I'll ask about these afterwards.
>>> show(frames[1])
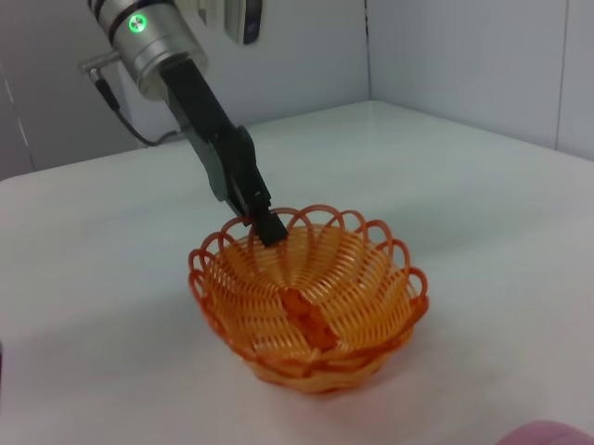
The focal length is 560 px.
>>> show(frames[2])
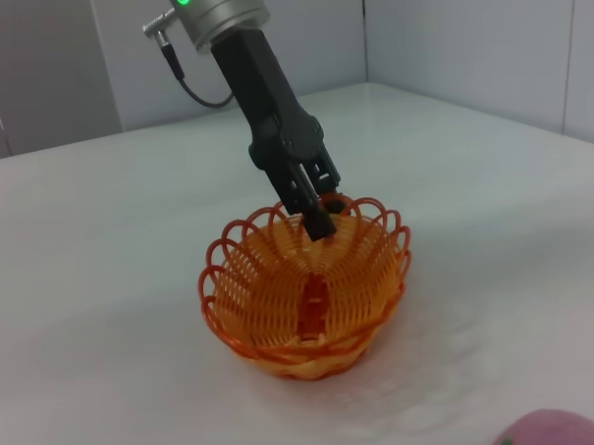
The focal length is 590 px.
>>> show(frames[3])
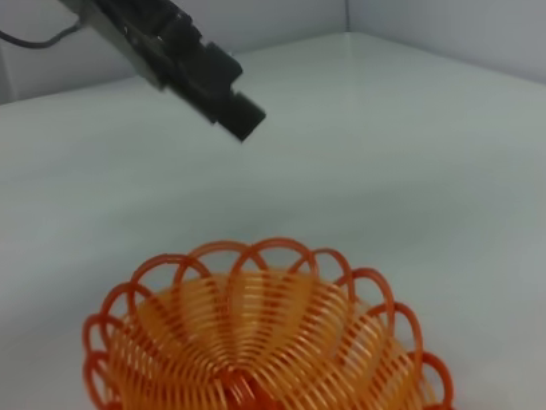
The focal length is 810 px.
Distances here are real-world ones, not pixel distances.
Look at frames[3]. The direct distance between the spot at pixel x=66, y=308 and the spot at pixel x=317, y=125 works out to 30 centimeters.
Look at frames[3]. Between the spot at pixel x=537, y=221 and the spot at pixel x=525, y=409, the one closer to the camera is the spot at pixel x=525, y=409.
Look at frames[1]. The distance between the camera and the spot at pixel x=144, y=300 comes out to 42 centimeters.
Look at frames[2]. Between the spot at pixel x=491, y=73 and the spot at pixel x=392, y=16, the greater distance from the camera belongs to the spot at pixel x=392, y=16.
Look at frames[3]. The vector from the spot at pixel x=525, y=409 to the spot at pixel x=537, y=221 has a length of 17 centimeters.
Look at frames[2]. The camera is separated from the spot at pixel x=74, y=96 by 112 centimeters.
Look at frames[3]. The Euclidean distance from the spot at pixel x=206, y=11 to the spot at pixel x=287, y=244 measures 60 centimeters.
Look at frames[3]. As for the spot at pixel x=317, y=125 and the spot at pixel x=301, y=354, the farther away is the spot at pixel x=317, y=125.
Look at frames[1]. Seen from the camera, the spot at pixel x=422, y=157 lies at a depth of 66 centimeters.
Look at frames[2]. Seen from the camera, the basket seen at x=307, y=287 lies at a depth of 36 centimeters.
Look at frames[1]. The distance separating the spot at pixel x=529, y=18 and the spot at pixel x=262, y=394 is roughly 52 centimeters.
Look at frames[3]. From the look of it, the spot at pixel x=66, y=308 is 42 centimeters from the camera.
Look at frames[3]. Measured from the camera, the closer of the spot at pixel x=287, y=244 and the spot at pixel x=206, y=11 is the spot at pixel x=287, y=244.
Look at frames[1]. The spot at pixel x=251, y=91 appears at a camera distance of 90 centimeters.
